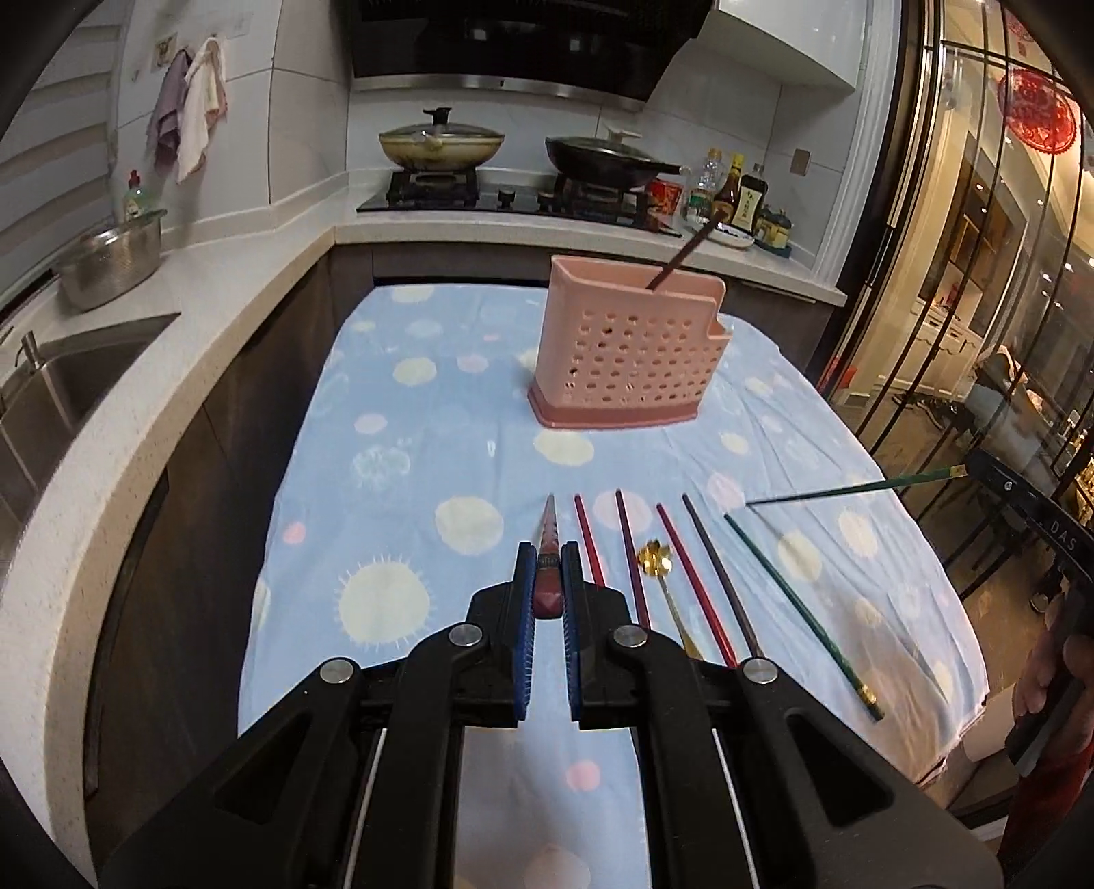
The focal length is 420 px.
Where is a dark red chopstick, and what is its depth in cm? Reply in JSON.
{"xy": [685, 560], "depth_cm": 30.3}
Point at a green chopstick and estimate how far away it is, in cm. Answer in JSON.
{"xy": [860, 686], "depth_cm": 22.4}
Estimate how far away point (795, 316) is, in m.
1.003
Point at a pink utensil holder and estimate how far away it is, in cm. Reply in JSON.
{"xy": [628, 356], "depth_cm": 35.9}
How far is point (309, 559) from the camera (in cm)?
25.2
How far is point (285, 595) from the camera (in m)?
0.228
